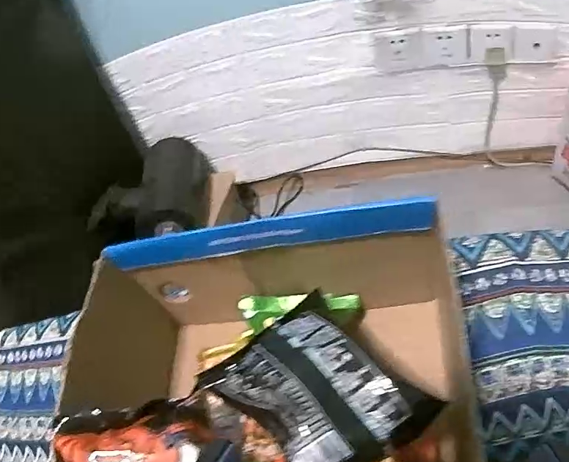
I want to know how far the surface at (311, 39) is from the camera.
Roughly 0.769 metres.
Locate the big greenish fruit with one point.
There isn't a big greenish fruit in this view.
